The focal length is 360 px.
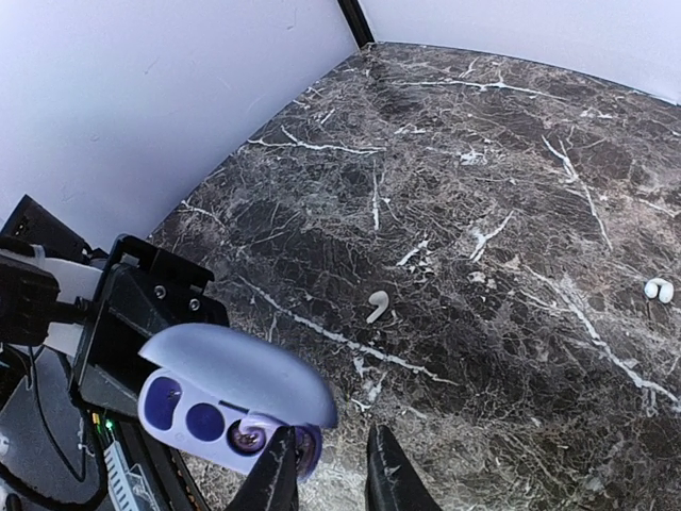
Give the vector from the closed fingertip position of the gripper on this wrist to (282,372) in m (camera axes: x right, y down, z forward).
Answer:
(-0.013, -0.021, 0.000)

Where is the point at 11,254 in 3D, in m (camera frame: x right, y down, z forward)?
(-0.144, -0.001, 0.121)

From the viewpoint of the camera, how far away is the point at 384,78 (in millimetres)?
569

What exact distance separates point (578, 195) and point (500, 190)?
84mm

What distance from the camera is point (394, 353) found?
0.301 meters

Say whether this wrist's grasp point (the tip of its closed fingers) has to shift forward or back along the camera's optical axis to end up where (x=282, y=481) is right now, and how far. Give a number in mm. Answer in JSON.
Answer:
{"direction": "back", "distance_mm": 27}

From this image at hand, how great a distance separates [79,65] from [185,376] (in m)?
0.599

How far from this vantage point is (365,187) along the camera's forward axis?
43.1cm

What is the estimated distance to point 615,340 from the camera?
22.2 cm

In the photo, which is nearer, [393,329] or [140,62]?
[393,329]

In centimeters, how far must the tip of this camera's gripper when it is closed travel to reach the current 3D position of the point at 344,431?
20.7

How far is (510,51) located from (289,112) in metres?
0.407

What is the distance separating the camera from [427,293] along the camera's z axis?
1.051 feet

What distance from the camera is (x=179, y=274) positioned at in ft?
0.627

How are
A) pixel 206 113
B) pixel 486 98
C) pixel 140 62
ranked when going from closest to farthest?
pixel 486 98 → pixel 140 62 → pixel 206 113

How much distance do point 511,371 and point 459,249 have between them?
0.415ft

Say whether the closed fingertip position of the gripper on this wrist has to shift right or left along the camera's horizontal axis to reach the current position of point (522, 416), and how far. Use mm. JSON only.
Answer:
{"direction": "right", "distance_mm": 143}

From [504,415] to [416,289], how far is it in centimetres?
13.9

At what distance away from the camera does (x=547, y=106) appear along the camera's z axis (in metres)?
0.386

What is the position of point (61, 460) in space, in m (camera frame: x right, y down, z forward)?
(-0.394, 0.298, 0.374)

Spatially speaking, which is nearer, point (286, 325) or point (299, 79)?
point (286, 325)

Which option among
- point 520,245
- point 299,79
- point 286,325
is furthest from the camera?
point 299,79

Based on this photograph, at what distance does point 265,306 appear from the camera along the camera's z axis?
39.0cm

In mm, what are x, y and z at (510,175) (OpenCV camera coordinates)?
(194, -88, 354)

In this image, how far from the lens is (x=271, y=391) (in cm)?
9.1

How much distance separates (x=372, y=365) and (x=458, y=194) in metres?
0.200

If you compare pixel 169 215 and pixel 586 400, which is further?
pixel 169 215
